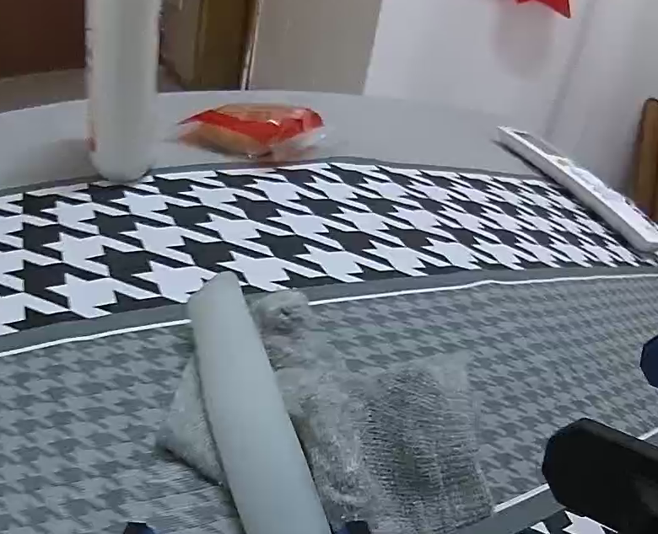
distance from camera to the point at (375, 510) (mm): 120
extra depth of the point at (582, 257) over the grey sock near (408, 455) (mm): 198
Distance (the grey sock near (408, 455), the pale foam tube near (261, 438)) (mm): 38
farther one between the point at (267, 154) and the pale foam tube near (261, 438): point at (267, 154)
measured depth of the point at (446, 148) (mm): 424
farther of the point at (552, 143) and the point at (580, 317): point at (552, 143)
